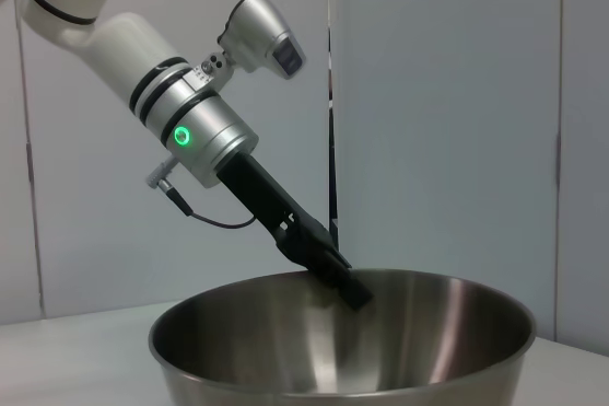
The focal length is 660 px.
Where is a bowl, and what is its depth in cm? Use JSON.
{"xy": [316, 403], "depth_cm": 29.8}
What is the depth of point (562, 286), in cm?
65.0
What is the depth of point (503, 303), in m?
0.423
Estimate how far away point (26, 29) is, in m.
0.771
